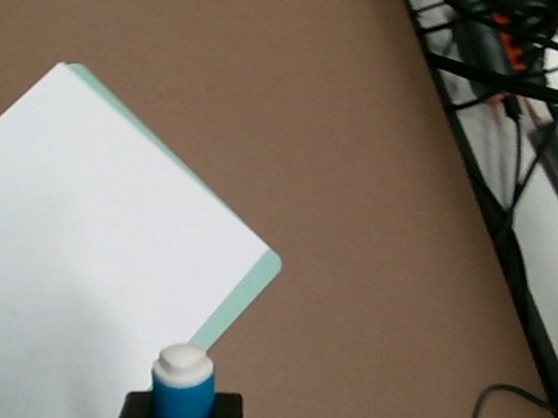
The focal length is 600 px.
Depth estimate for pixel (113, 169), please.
The scene depth at pixel (113, 169) is 0.431 meters.

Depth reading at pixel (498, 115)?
Pixel (498, 115) sits 0.535 meters from the camera.

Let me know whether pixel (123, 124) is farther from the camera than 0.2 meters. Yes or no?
yes

